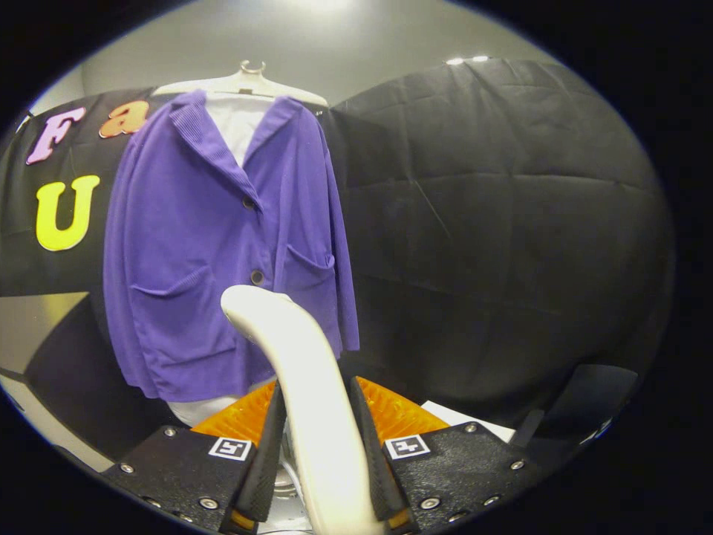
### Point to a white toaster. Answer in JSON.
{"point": null}

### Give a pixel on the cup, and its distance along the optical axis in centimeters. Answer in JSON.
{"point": null, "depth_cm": null}

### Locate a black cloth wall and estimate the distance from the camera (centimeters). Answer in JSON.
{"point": [504, 223], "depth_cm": 54.3}

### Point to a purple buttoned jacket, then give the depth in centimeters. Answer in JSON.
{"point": [207, 245], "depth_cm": 29.2}

